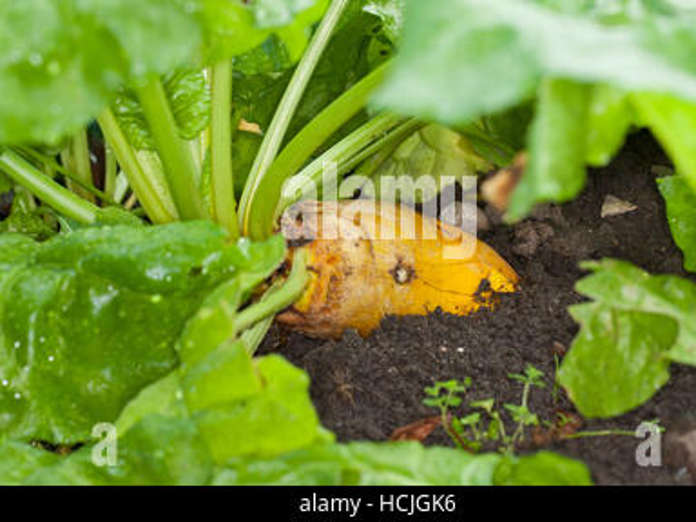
depth reading for the yellow beet root = 0.82 metres.
sensor-to-point at <473, 347> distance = 0.75 metres.
the point at <156, 430> camera range = 0.60 metres.
viewer distance to the point at <107, 345> = 0.67 metres.
